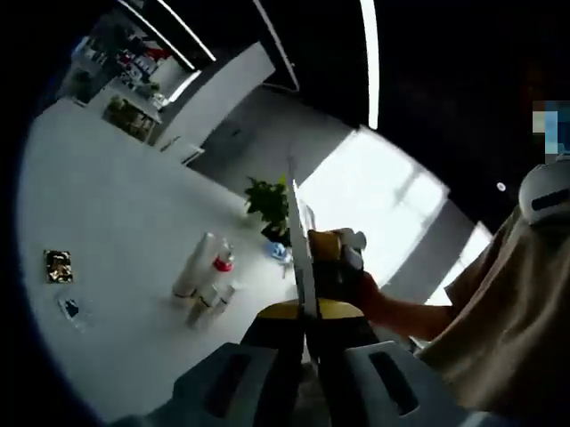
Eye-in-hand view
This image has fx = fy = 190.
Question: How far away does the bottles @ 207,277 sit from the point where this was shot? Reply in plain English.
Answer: From the viewpoint of this photo, the bottles @ 207,277 is 307 mm away.

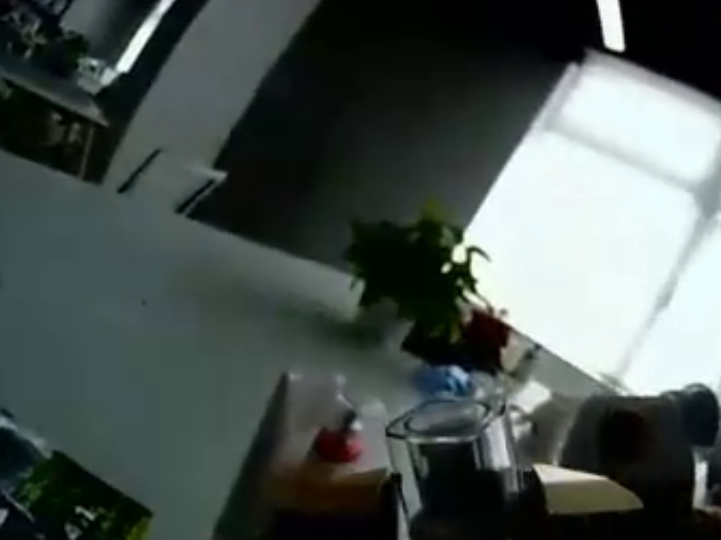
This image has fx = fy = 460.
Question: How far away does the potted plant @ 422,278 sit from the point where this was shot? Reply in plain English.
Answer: From the viewpoint of this photo, the potted plant @ 422,278 is 1059 mm away.

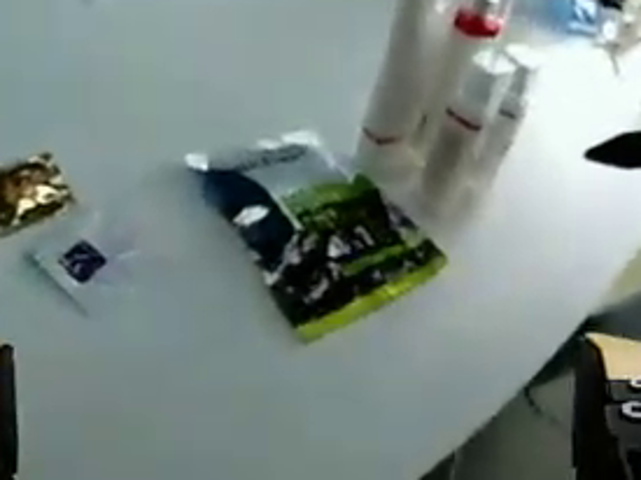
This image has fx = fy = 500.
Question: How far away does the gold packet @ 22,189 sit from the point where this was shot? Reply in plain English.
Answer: From the viewpoint of this photo, the gold packet @ 22,189 is 280 mm away.

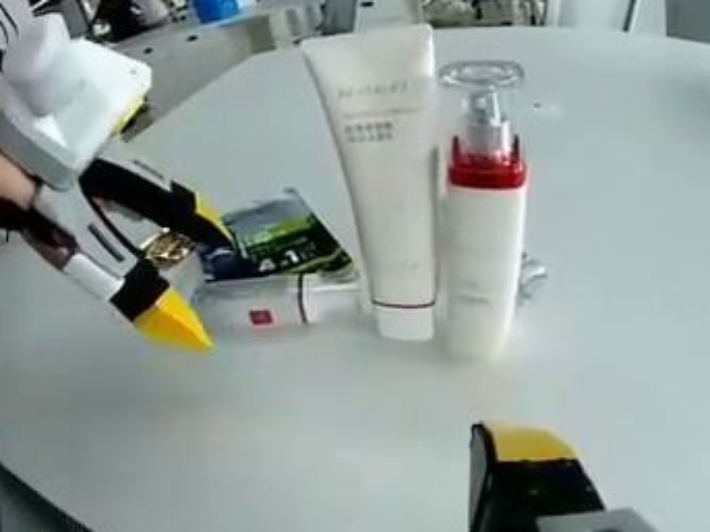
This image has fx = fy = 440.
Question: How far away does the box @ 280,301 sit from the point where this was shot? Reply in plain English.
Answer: From the viewpoint of this photo, the box @ 280,301 is 292 mm away.

